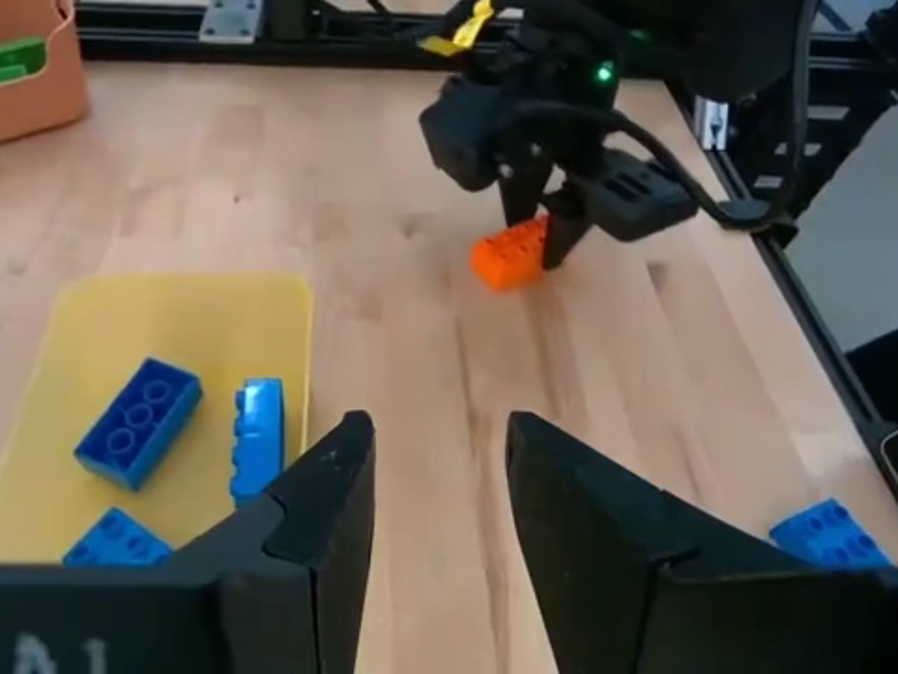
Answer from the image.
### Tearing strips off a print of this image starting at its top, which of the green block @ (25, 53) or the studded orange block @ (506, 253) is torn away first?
The green block

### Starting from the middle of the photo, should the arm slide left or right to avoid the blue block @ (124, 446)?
Right

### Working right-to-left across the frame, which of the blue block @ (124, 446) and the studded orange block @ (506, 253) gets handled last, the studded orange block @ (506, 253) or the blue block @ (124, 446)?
The blue block

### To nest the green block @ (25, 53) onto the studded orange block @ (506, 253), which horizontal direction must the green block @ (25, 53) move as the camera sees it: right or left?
Right

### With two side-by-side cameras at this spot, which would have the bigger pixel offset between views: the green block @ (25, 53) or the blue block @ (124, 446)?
The blue block

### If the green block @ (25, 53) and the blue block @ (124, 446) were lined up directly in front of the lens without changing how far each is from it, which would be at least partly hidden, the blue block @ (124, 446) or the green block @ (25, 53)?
The green block

